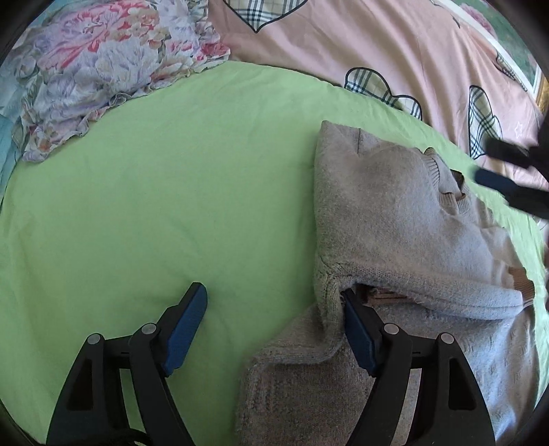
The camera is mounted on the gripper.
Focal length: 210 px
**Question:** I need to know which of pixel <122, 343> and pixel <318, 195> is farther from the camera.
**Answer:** pixel <318, 195>

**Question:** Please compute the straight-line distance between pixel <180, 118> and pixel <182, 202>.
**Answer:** 13.7 centimetres

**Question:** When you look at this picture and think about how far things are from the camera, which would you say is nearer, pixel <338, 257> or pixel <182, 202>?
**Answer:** pixel <338, 257>

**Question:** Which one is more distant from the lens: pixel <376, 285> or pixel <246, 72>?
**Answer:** pixel <246, 72>

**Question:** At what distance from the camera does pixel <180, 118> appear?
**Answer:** 20.9 centimetres

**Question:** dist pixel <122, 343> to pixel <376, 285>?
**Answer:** 12.4 centimetres

